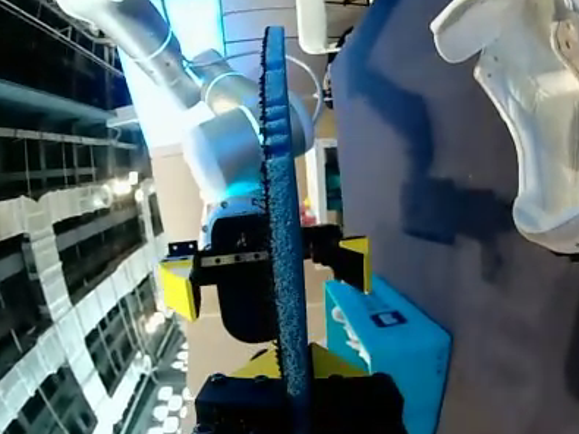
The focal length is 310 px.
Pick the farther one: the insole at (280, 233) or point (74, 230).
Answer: Point (74, 230)
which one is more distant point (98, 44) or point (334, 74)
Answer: Point (98, 44)
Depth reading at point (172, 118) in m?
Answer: 1.9 metres
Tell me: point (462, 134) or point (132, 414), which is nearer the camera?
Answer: Point (462, 134)
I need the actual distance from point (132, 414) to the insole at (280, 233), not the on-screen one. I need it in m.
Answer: 6.9 metres
